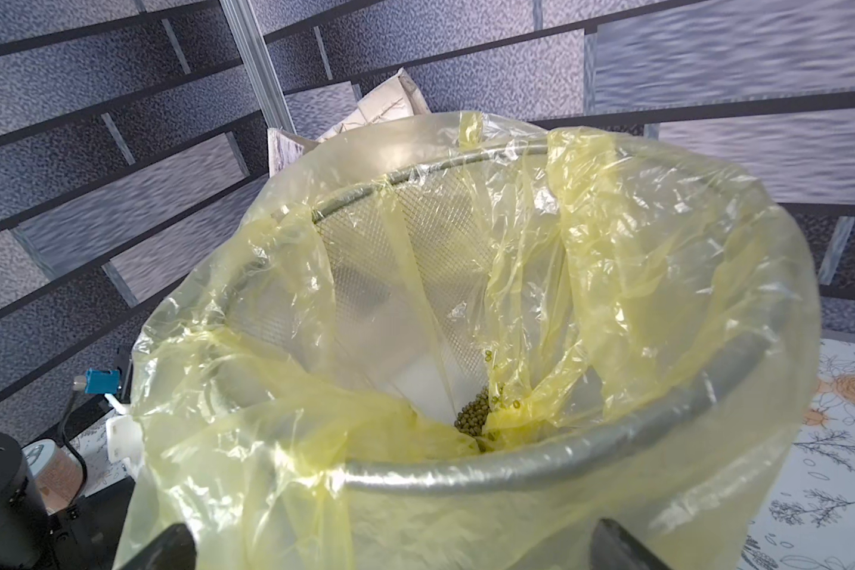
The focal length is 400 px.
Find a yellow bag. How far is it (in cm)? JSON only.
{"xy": [581, 271], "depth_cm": 23.4}
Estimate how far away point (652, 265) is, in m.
0.197
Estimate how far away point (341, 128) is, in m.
0.641
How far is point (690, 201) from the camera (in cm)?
17.9
